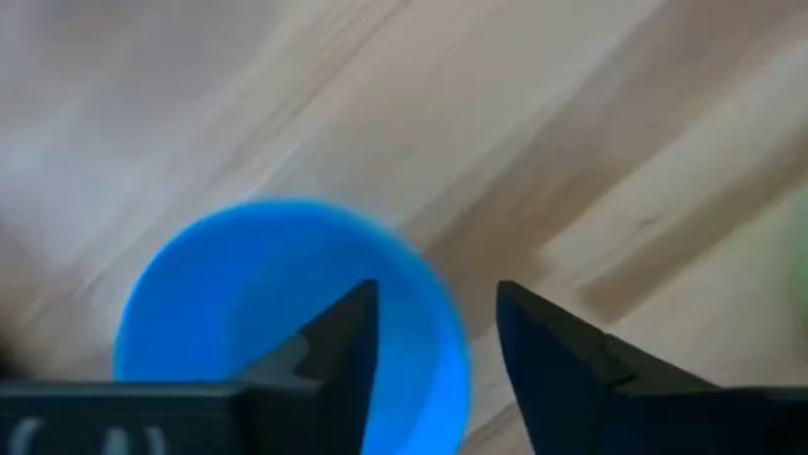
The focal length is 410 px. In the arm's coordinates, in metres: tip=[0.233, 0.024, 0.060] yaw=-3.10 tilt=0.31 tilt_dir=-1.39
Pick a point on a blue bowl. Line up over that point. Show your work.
Blue bowl: at (265, 260)
Going straight down, the gripper lands at: (438, 271)
Error right in the picture: about -0.071 m
Error up in the picture: about 0.005 m
Picture right, in the arm's axes = (cos(yaw), sin(yaw)) = (cos(-3.10), sin(-3.10)) = (-0.999, -0.042)
Picture up, in the arm's axes = (-sin(yaw), cos(yaw)) = (0.042, -0.999)
Move = error right * picture right + error up * picture up = -0.071 * (-0.999, -0.042) + 0.005 * (0.042, -0.999) = (0.071, -0.002) m
Target = tip + move = (0.233, 0.024) + (0.071, -0.002) = (0.304, 0.022) m
Distance to move = sqrt(0.071^2 + (-0.002)^2) = 0.071 m
Lined up before moving (within 0.02 m)? 0.071 >= 0.02, so no
